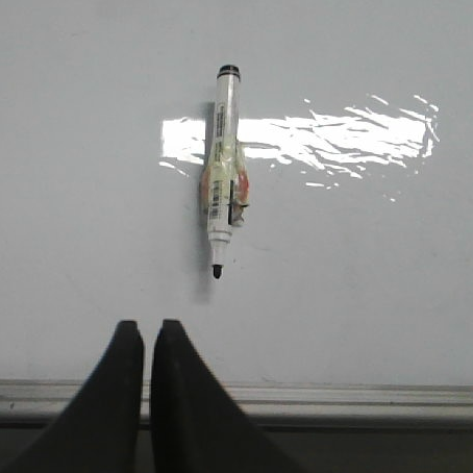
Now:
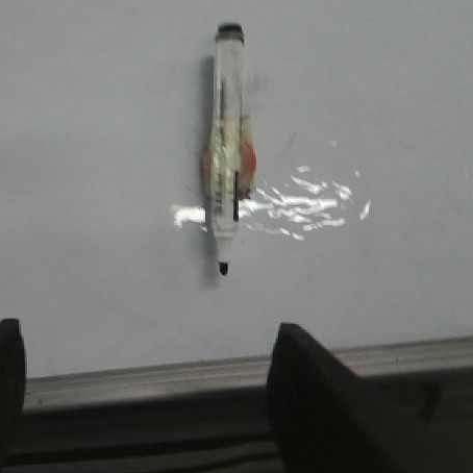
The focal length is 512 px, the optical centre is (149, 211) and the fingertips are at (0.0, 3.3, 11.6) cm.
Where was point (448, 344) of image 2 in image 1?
[444, 390]
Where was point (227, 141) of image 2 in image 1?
[224, 152]
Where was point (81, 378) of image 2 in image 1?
[60, 385]
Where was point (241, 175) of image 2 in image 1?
[236, 187]
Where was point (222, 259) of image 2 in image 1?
[216, 262]
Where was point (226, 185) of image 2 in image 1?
[223, 190]
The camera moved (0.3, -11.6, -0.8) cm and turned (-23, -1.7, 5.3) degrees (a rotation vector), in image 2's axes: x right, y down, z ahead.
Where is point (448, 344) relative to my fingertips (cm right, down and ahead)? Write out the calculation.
Same point in image 1: (444, 390)
Lens distortion: small
Corrected for the turn = (444, 390) rotated by (23, 1.7, -5.3) degrees = (456, 152)
Disparity in y = 152 − 344 = -192 px
Pixels from centre = 152 − 211 = -59 px
Depth = (focal length × move down − pixels from centre × move ahead) / disparity = (512 × (-11.6) − (-59) × (-0.8)) / (-192) = (-5939.2 − 47.2) / (-192) = -5986.4 / (-192) = 31.2 cm
Right of the camera ≈ 18.0 cm
Down from the camera ≈ 8.0 cm
Offset = (right, down, depth) − fingertips = (18.0, 8.0, 31.2) − (0.0, 3.3, 11.6) = (18.0, 4.7, 19.6) cm
Would the fingertips close on that exact spot? no
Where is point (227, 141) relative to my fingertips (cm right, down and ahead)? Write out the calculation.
Same point in image 1: (224, 152)
Lens distortion: small
Corrected for the turn = (224, 152) rotated by (23, 1.7, -5.3) degrees = (235, -89)
Disparity in y = -89 − 141 = -230 px
Pixels from centre = -89 − 211 = -300 px
Depth = (focal length × move down − pixels from centre × move ahead) / disparity = (512 × (-11.6) − (-300) × (-0.8)) / (-230) = (-5939.2 − 240) / (-230) = -6179.2 / (-230) = 26.9 cm
Right of the camera = (x − centre x) × depth / focal length = (227 − 149) × 26.9 / 512 = 4.1 cm
Down from the camera = (y − centre y) × depth / focal length = (141 − 211) × 26.9 / 512 = -3.7 cm
Offset = (right, down, depth) − fingertips = (4.1, -3.7, 26.9) − (0.0, 3.3, 11.6) = (4.1, -7.0, 15.3) cm
Would the fingertips close on that exact spot? no
